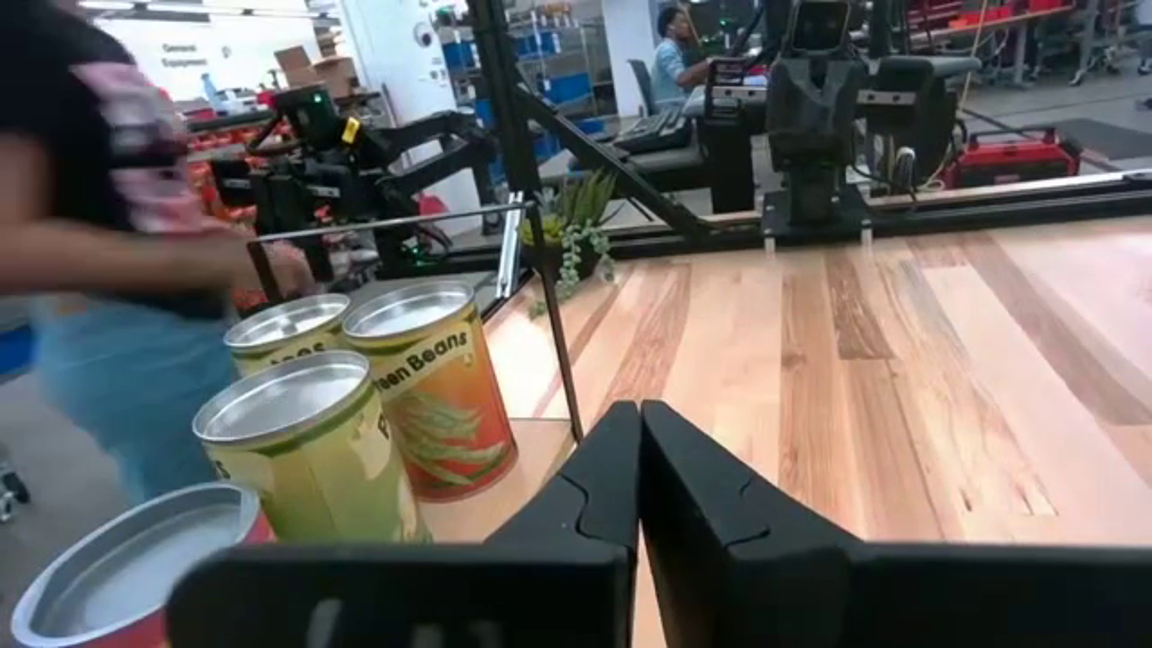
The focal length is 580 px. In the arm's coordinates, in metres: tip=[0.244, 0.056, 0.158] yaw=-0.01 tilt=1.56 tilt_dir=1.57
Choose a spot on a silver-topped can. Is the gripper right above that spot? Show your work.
Silver-topped can: pixel (290, 332)
Spot straight below the gripper: below the image
Offset right in the image ~ -0.173 m
Offset up in the image ~ 0.185 m
Image right, in the arm's axes = (cos(yaw), sin(yaw)) = (cos(-0.01), sin(-0.01)) = (1.000, -0.010)
Image up, in the arm's axes = (-sin(yaw), cos(yaw)) = (0.010, 1.000)
Move = offset right * image right + offset up * image up = -0.173 * (1.000, -0.010) + 0.185 * (0.010, 1.000) = (-0.171, 0.187) m
Target = tip + move = (0.244, 0.056) + (-0.171, 0.187) = (0.073, 0.243) m
Length of the move = sqrt((-0.171)**2 + 0.187**2) = 0.253 m
Lined up (within 0.02 m)? 0.253 >= 0.02, so no
